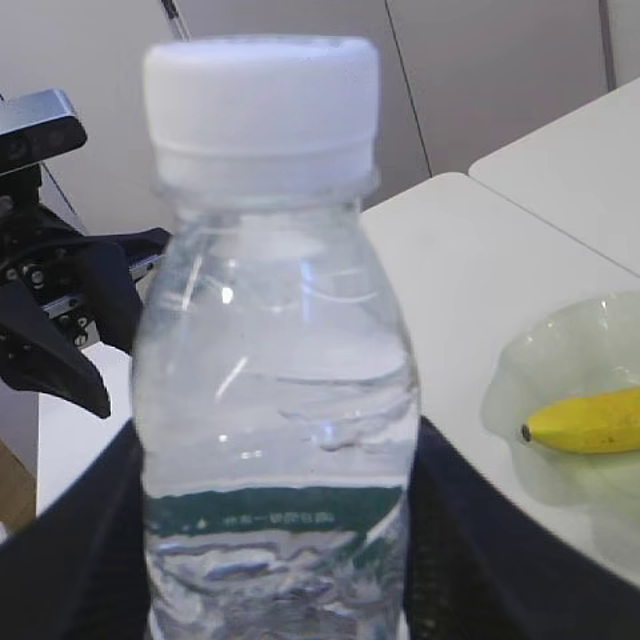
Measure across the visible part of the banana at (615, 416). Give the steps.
True size: about 4.1 cm
Edges: (610, 393), (624, 451)
Size in the image = sqrt((624 - 610)^2 + (451 - 393)^2) = 60 px
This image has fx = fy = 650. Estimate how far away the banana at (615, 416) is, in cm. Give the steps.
Depth = focal length * true size / size in the image = 650 * 4.1 / 60 = 44.4 cm
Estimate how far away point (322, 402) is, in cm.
8.5
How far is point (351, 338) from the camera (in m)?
0.086
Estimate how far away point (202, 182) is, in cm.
8.3
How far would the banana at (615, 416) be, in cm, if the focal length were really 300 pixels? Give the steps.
Depth = focal length * true size / size in the image = 300 * 4.1 / 60 = 20.5 cm
